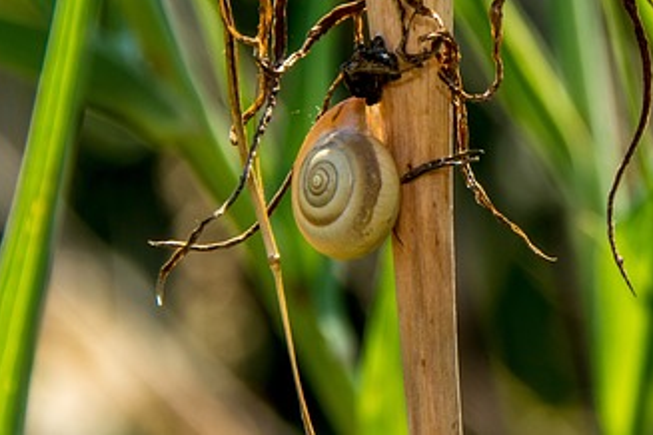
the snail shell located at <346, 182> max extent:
1.5 cm
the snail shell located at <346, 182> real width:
1.0 cm
